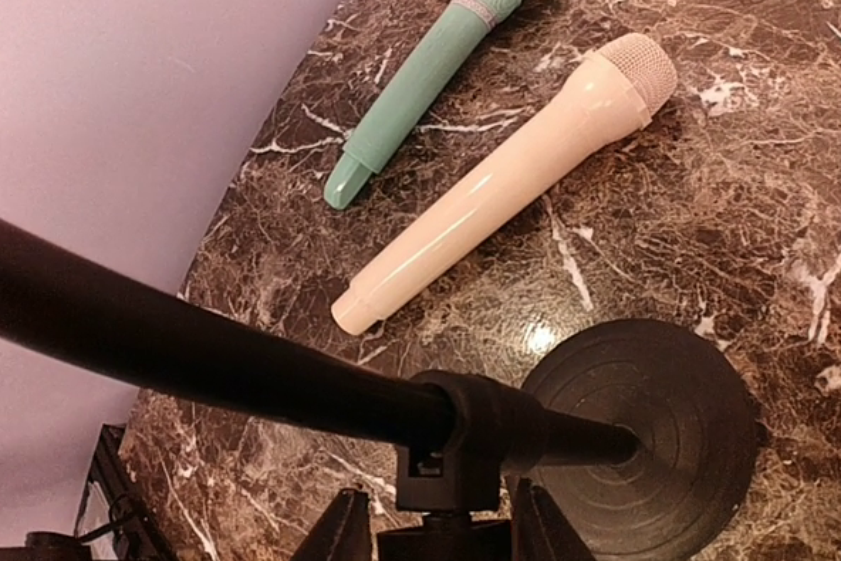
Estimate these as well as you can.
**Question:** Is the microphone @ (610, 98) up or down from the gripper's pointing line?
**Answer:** up

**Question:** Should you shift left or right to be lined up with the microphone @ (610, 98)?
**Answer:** right

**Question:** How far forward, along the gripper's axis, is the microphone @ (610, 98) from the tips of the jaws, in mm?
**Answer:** around 170 millimeters

